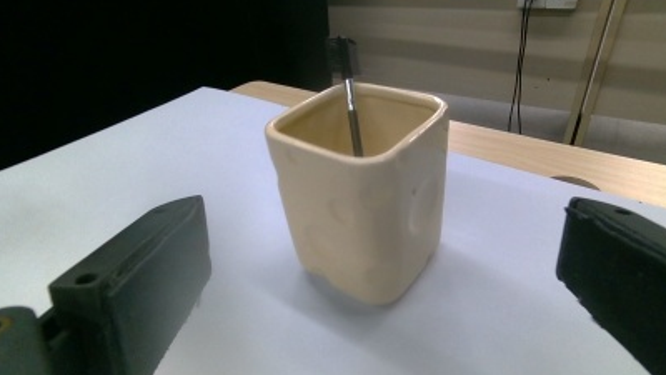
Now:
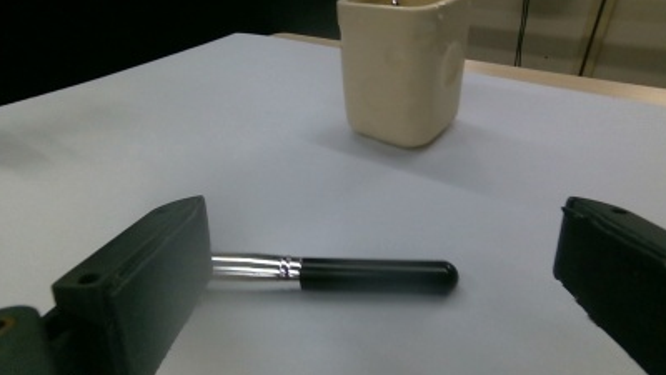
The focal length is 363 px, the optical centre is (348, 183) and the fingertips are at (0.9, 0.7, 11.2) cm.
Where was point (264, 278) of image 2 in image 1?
out of view
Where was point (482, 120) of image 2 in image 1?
[467, 241]
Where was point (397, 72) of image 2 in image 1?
[346, 229]
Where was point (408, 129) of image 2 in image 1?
[369, 289]
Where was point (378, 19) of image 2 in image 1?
[317, 167]
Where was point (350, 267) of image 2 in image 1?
out of view
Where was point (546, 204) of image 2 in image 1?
out of view
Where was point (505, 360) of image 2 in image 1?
out of view
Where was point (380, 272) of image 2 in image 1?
out of view
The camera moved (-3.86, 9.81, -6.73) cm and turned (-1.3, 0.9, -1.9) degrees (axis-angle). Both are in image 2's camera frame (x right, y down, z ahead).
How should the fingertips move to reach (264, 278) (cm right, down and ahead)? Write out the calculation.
Match in image 1: out of view, so can't triangulate
Depth ≈ 18.6 cm
Right of the camera = (x - centre x) · depth / focal length = (264 - 348) · 18.6 / 363 = -4.3 cm
Down from the camera = (y - centre y) · depth / focal length = (278 - 183) · 18.6 / 363 = 4.9 cm
Offset = (right, down, depth) - fingertips = (-4.3, 4.9, 18.6) - (0.9, 0.7, 11.2) = (-5.2, 4.2, 7.4) cm
Between the fingers? no
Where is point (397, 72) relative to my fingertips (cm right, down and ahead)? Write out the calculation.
Match in image 1: (346, 229)
Lens distortion: small
Without the rotation = (346, 229) rotated by (1.3, -0.9, 1.9) degrees = (339, 220)
Disparity in y = 220 - 72 = 148 px
Pixels from centre = 220 - 183 = 37 px
Depth = (focal length · move down - pixels from centre · move ahead) / disparity = (363 · 9.81 - 37 · (-6.73)) / 148 = (3561.03 - (-249.01)) / 148 = 3810.04 / 148 = 25.7 cm
Right of the camera = (x - centre x) · depth / focal length = (397 - 348) · 25.7 / 363 = 3.5 cm
Down from the camera = (y - centre y) · depth / focal length = (72 - 183) · 25.7 / 363 = -7.9 cm
Offset = (right, down, depth) - fingertips = (3.5, -7.9, 25.7) - (0.9, 0.7, 11.2) = (2.6, -8.6, 14.5) cm
Between the fingers? no
